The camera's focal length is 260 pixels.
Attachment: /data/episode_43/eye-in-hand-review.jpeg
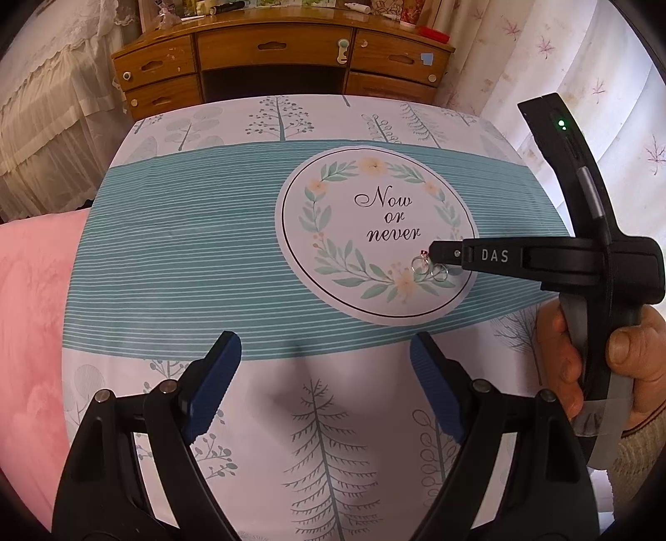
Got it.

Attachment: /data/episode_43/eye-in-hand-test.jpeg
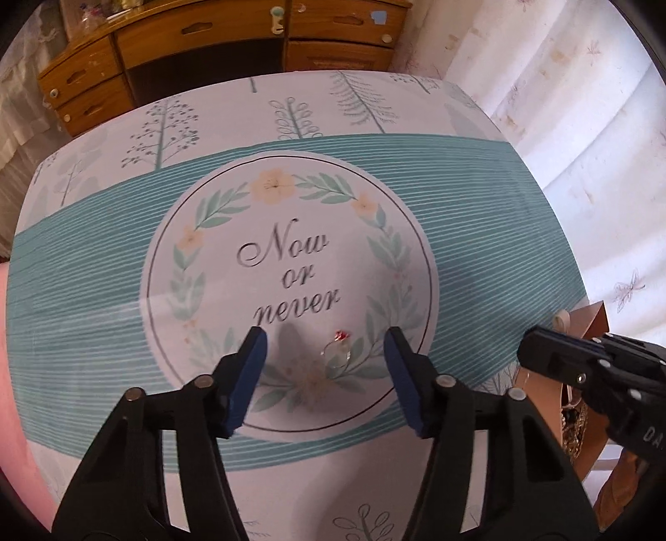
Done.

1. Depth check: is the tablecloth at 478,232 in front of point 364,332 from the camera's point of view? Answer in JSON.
{"estimate": false}
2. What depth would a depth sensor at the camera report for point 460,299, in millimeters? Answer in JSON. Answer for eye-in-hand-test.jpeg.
{"estimate_mm": 167}
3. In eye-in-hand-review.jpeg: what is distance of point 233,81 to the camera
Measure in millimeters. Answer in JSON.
{"estimate_mm": 662}
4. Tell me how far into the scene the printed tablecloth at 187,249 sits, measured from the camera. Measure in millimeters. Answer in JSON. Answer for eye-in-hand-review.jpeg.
{"estimate_mm": 193}
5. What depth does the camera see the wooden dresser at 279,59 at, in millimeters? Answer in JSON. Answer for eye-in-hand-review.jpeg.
{"estimate_mm": 615}
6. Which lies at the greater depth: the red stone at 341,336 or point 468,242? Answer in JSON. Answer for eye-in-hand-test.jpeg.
{"estimate": "point 468,242"}
